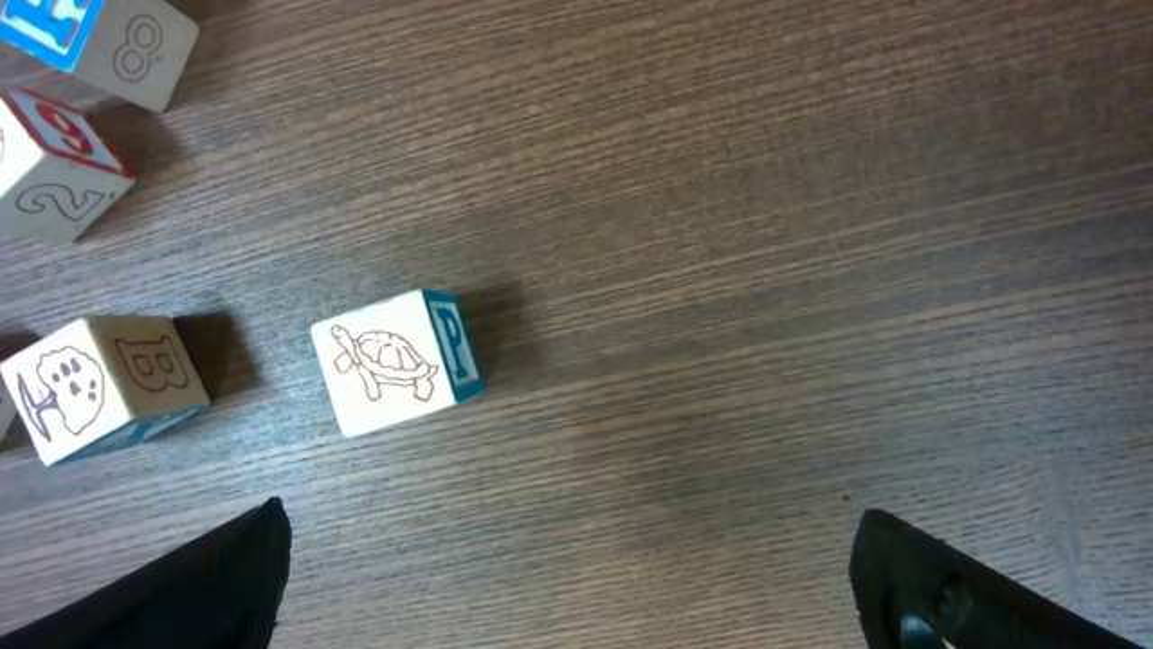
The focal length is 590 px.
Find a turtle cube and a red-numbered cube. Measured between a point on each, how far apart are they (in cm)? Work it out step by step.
Turtle cube: pixel (393, 348), depth ≈ 14.2 cm
Red-numbered cube: pixel (65, 177), depth ≈ 16.2 cm
Difference in the image plane ≈ 10.9 cm
Depth difference = 16.2 − 14.2 = 2.0 cm
Total distance = √(difference in the image plane² + depth difference²) = √(10.9² + 2.0²) = 11.1 cm
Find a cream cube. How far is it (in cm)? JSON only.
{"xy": [105, 381], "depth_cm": 15.0}
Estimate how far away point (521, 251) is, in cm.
17.0
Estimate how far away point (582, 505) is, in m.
0.17
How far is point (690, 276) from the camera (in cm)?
16.5
